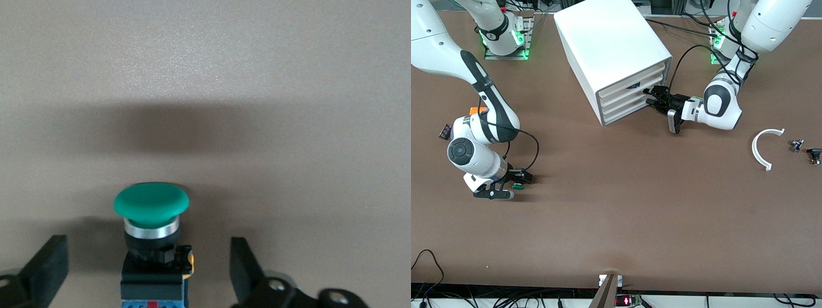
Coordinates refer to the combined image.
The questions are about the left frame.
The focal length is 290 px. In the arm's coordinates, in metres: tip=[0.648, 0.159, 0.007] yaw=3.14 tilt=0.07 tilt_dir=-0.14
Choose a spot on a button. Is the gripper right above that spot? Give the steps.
Button: at (151, 247)
Spot straight below the gripper: (151, 245)
Error right in the picture ≈ 0.002 m
Error up in the picture ≈ 0.008 m
Picture right, in the arm's axes = (cos(yaw), sin(yaw)) = (cos(3.14), sin(3.14)) = (-1.000, 0.002)
Picture up, in the arm's axes = (-sin(yaw), cos(yaw)) = (-0.002, -1.000)
Move = error right · picture right + error up · picture up = 0.002 · (-1.000, 0.002) + 0.008 · (-0.002, -1.000) = (-0.002, -0.008) m
Goal = tip + move = (0.648, 0.159) + (-0.002, -0.008) = (0.646, 0.151) m
Length of the move = √((-0.002)² + (-0.008)²) = 0.008 m
Lined up (within 0.02 m)? 0.008 < 0.02, so yes
